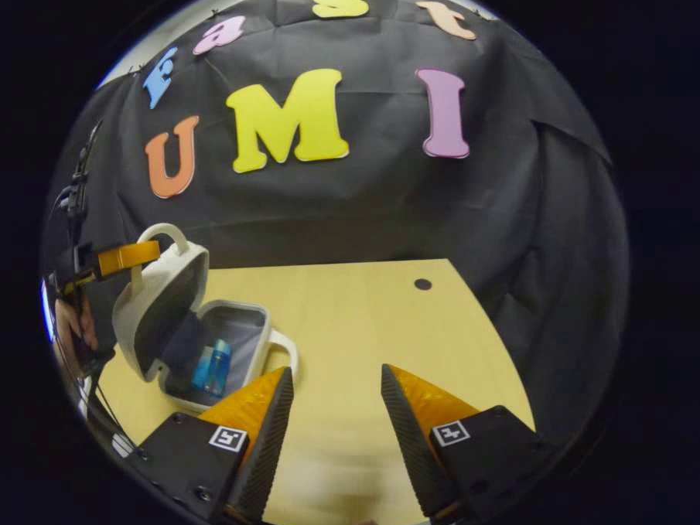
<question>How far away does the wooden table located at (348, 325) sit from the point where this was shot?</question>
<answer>22.5 in</answer>
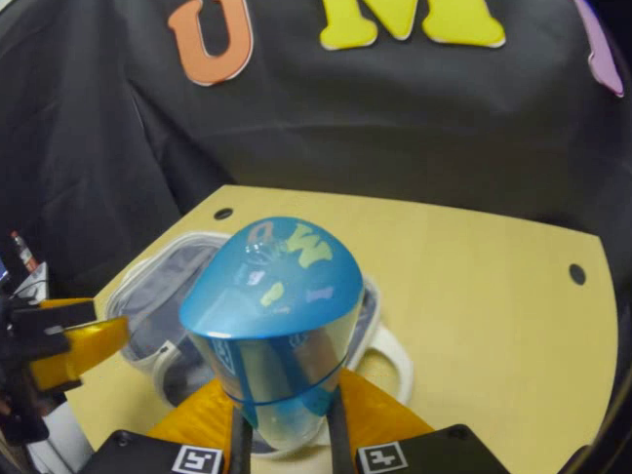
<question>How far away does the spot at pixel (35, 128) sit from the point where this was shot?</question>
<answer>23.7 in</answer>
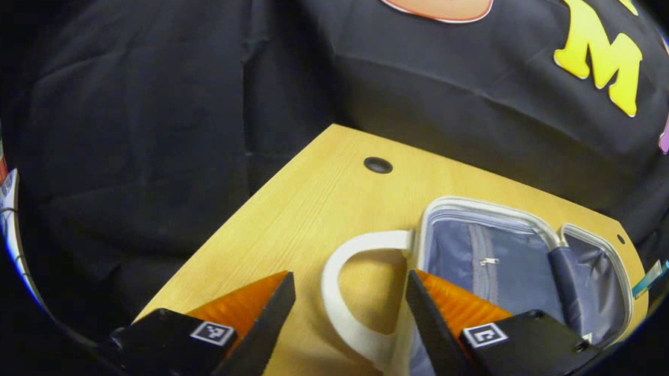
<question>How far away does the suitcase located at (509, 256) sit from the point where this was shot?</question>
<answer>7.1 in</answer>
